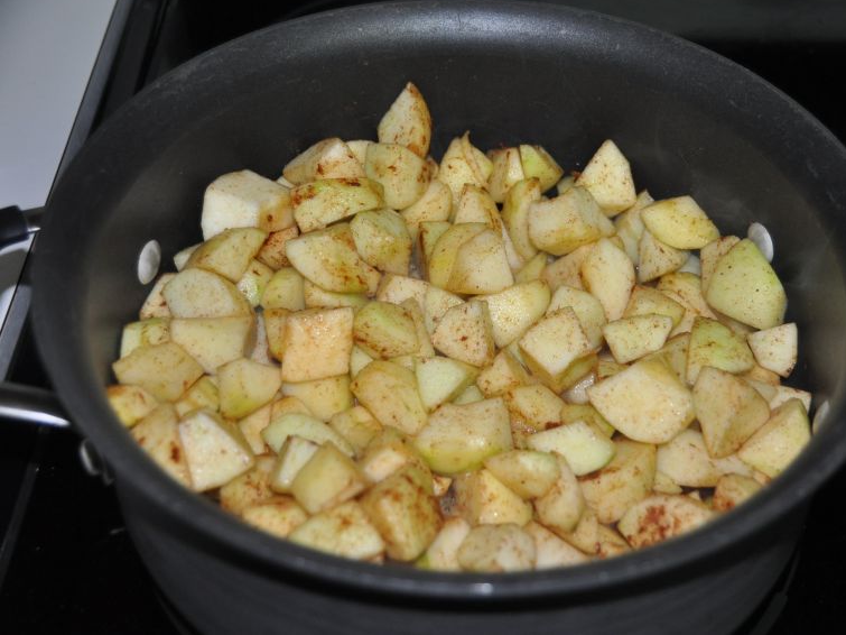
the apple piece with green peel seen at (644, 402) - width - 40 mm
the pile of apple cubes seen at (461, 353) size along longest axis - 256 mm
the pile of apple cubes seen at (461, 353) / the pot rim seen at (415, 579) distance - 158 mm
